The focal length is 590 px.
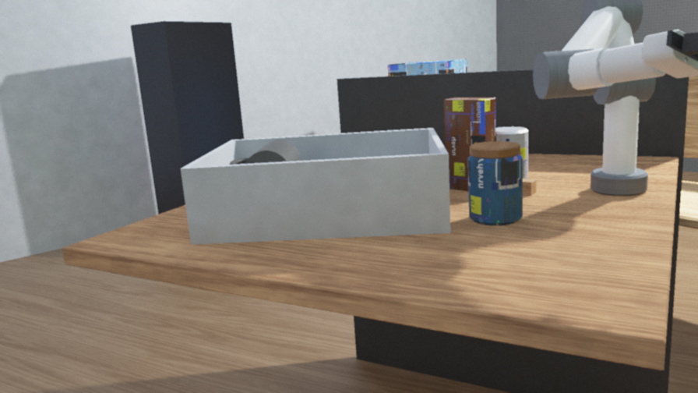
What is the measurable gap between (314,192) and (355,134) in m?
0.298

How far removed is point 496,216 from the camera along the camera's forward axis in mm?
891

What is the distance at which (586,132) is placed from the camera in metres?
1.388

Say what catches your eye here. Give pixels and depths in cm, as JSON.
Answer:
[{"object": "box", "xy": [466, 132], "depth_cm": 110.0}, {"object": "jar", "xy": [495, 183], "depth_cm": 87.9}]

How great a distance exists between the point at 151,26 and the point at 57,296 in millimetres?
1269

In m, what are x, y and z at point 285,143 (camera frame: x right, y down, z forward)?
(-0.109, -0.092, 1.010)

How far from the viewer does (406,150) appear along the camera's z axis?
1148 mm

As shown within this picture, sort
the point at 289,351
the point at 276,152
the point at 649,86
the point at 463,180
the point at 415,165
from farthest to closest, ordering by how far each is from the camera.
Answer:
1. the point at 289,351
2. the point at 463,180
3. the point at 649,86
4. the point at 276,152
5. the point at 415,165

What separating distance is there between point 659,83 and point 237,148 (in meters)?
0.927

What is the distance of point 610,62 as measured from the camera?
81.3cm

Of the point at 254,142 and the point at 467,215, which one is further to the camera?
the point at 254,142

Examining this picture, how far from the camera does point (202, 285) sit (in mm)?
805

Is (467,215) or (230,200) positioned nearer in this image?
(230,200)

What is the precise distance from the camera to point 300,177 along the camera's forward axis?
876mm

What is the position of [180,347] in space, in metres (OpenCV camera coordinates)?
(-0.589, 0.526, 2.050)

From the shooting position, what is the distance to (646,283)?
65.5cm

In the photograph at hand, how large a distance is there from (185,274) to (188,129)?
2056 millimetres

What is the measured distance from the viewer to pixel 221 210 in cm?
89.6
